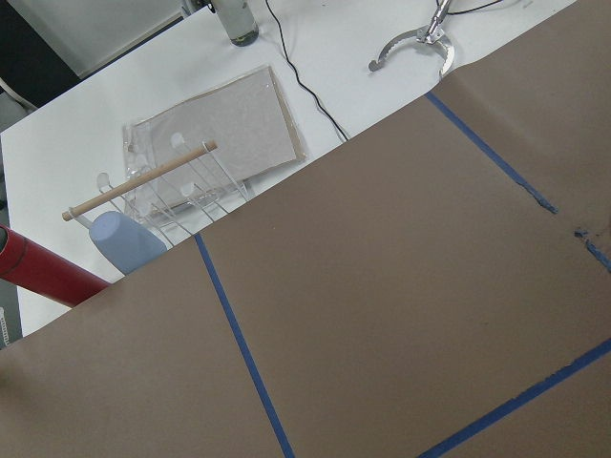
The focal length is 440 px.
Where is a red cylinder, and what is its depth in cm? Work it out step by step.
Location: (29, 264)
Opposite edges: (34, 291), (55, 254)
Size in pixels = √((55 - 34)² + (291 - 254)²) = 43 px
Real size ≈ 5.8 cm
Depth = focal length × real size / size in pixels = 440 × 5.8 / 43 = 59.3 cm
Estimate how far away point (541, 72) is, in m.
0.62
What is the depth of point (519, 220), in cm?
53.0
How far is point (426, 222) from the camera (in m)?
0.56
